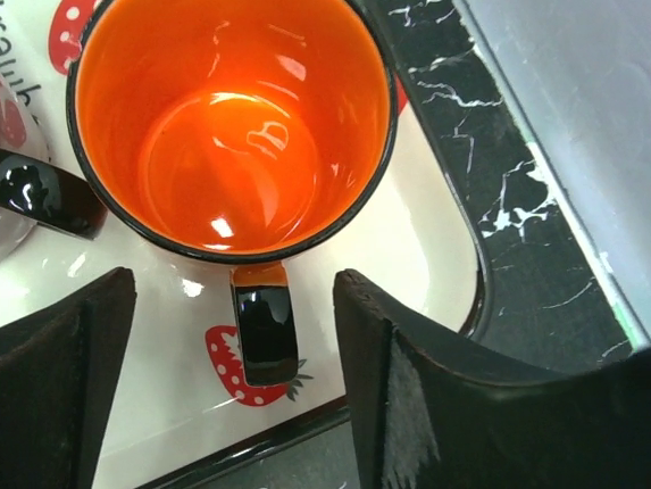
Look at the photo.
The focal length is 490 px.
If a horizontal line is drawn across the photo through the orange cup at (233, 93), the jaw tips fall below it.
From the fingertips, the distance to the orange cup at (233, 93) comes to 9.1 cm.
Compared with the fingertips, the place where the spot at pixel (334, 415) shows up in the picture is lower.
